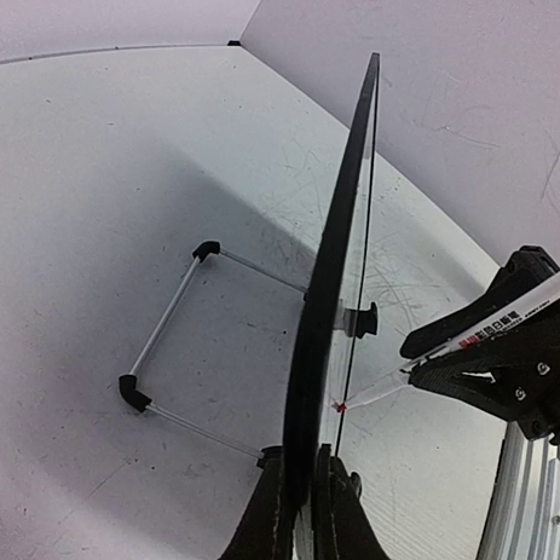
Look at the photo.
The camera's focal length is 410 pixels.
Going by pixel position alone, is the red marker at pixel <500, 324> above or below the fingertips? above
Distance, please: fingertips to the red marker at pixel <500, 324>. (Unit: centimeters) approx. 11.1 cm
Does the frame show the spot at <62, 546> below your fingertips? yes
